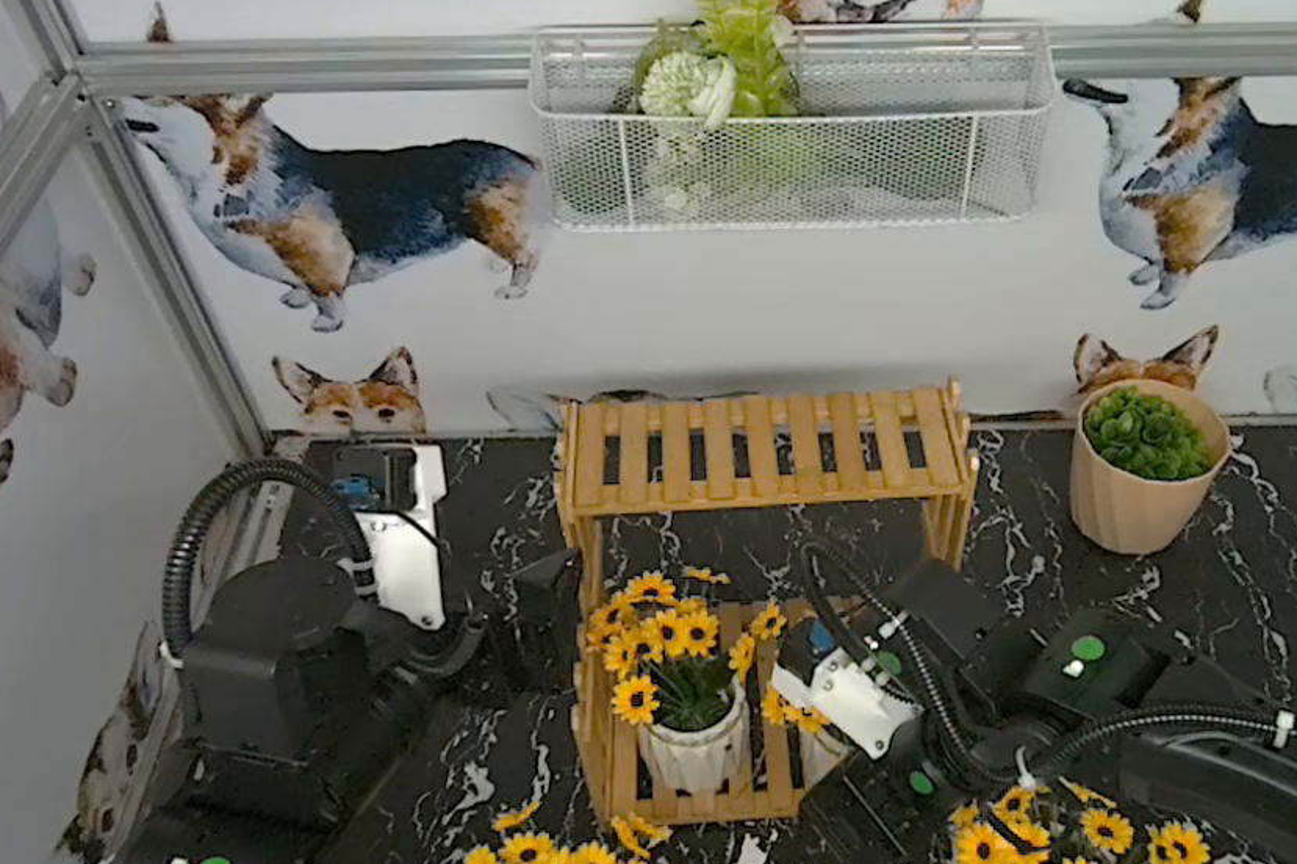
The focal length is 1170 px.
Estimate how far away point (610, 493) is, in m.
0.820
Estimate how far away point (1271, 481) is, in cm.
120.2
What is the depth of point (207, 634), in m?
0.470
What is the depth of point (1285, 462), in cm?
122.2
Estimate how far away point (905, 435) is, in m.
0.850
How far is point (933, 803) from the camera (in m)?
0.686
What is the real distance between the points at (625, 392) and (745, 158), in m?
0.396
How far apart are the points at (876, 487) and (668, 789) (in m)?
0.314
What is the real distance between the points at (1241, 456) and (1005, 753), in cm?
77.8
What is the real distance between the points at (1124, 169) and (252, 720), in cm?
89.4
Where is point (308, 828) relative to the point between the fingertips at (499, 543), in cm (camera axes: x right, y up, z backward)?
-4.1, -12.0, 18.1
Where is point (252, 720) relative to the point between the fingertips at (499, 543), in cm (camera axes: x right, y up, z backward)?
-4.9, -6.8, 21.8
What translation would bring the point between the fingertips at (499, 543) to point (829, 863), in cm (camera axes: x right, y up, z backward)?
19.3, -18.9, -1.1
